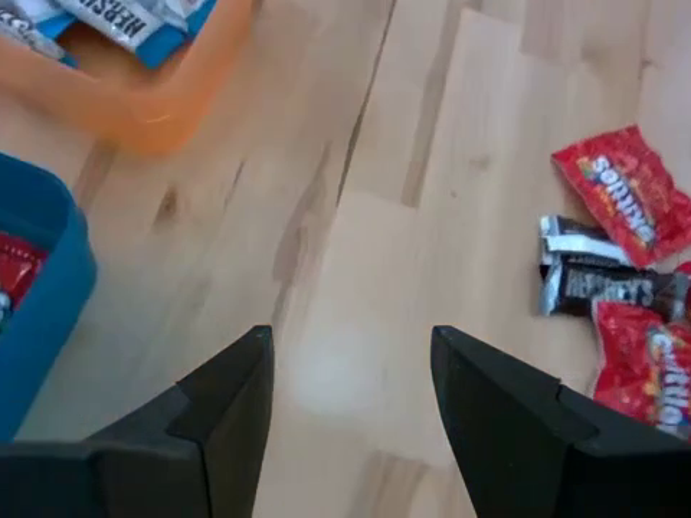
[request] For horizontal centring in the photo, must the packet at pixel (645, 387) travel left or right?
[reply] Left
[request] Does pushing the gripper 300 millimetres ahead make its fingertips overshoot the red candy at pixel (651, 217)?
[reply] Yes
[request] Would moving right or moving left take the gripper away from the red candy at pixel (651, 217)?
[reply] Left
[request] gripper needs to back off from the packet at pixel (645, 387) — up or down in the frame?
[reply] Up
